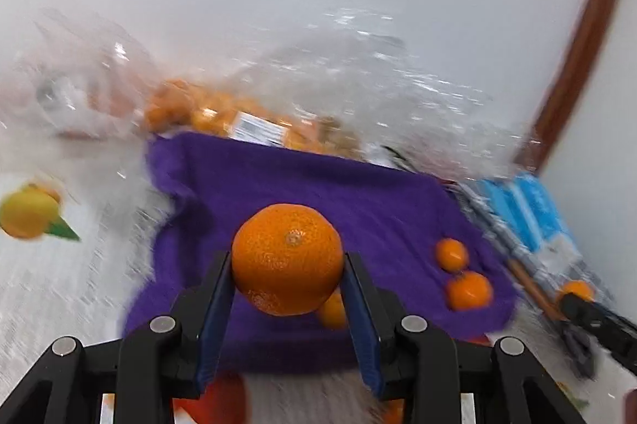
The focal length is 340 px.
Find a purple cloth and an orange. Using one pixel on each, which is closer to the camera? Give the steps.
Purple cloth: at (320, 189), depth ≈ 36.7 cm
Orange: at (287, 259), depth ≈ 10.5 cm
Depths: 10.5 < 36.7
Answer: orange
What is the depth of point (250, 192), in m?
0.32
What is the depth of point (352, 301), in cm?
9.7
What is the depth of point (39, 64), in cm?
21.7
